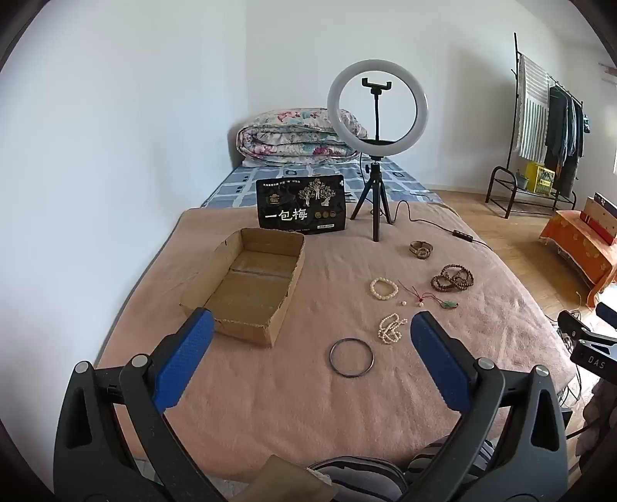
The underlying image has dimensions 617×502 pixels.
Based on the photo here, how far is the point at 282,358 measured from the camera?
340 mm

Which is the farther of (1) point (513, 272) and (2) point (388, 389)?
(1) point (513, 272)

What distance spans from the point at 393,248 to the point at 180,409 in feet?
1.899

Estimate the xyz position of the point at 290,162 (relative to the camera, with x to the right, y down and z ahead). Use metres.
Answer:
(-0.109, -0.461, 1.305)

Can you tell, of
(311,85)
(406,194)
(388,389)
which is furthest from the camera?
(311,85)

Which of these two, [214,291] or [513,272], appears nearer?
[214,291]

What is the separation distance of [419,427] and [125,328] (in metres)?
0.542

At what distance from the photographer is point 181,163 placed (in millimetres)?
699

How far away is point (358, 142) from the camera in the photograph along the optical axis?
54.9 cm

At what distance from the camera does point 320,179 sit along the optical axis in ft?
2.010

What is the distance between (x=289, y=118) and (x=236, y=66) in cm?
56.4

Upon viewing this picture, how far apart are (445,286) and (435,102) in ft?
5.930

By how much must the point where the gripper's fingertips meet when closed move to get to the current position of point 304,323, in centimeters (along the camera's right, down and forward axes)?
(-1.0, 10.3, 26.8)

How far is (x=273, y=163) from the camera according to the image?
1293 mm

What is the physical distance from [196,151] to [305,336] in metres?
0.802

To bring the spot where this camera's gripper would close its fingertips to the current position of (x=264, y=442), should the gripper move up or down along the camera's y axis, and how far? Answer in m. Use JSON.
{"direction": "down", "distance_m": 0.221}

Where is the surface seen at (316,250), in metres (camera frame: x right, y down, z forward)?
(0.016, 0.017, 0.581)

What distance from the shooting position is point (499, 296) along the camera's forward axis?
0.414m

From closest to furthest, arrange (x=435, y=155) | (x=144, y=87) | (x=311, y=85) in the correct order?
(x=144, y=87) → (x=311, y=85) → (x=435, y=155)

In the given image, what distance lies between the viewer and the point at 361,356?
0.337 meters

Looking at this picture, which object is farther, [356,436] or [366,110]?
[366,110]

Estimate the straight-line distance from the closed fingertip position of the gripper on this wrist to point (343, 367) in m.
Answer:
0.251

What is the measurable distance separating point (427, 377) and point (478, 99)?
230.9 centimetres

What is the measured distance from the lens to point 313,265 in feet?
1.752

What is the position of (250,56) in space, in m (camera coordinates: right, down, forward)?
(-0.433, -1.358, 1.300)

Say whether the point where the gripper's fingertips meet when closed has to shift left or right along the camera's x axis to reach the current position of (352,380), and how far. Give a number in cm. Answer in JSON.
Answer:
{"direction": "right", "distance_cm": 6.2}

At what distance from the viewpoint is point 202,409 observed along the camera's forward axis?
253 mm
